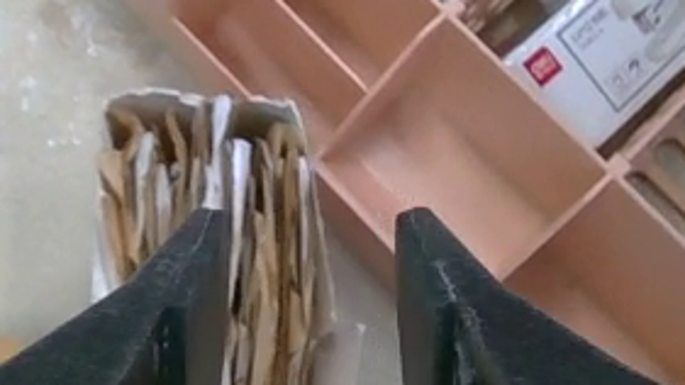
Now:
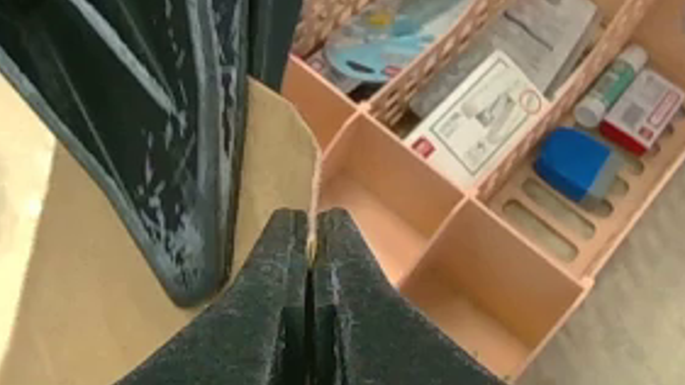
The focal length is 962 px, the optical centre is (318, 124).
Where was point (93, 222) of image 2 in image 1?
moved
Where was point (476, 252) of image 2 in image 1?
[612, 246]
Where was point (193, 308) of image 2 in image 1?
moved
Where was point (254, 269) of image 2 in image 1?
on the gripper
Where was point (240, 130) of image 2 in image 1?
moved
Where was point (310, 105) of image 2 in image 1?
out of view
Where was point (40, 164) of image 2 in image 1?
out of view
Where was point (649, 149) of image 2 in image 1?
out of view
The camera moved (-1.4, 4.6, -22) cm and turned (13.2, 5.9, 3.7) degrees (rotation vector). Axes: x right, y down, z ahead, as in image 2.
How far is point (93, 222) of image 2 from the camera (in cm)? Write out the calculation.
In image 1: it moved, so can't triangulate
Depth ~ 20.2 cm
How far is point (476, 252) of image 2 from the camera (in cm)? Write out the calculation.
In image 1: (612, 246)
Lens distortion: small
Without the rotation = (612, 246) rotated by (-13.2, -5.9, -3.7) degrees = (534, 458)
Disparity in y = 458 - 252 = 206 px
Pixels from centre = 458 - 124 = 334 px
Depth = (focal length * move down - pixels from centre * move ahead) / disparity = (962 * 4.6 - 334 * (-22)) / 206 = (4425.2 - (-7348)) / 206 = 11773.2 / 206 = 57.2 cm
